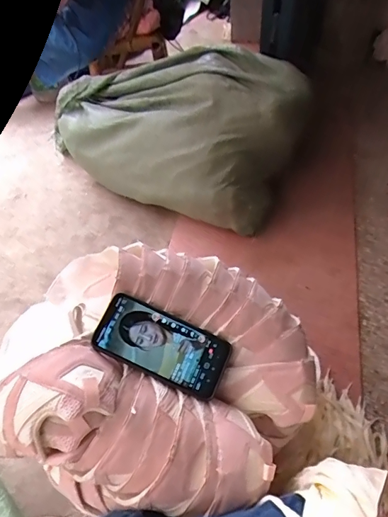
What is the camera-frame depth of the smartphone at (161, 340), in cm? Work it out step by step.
Edges: (101, 319), (223, 374)
Real size across the view: about 16.8 cm
Size in the image = sqrt((223 - 101)^2 + (374 - 319)^2) = 134 px
Focal length: about 400 px
Distance from the camera = focal length * real size / size in the image = 400 * 16.8 / 134 = 50.1 cm
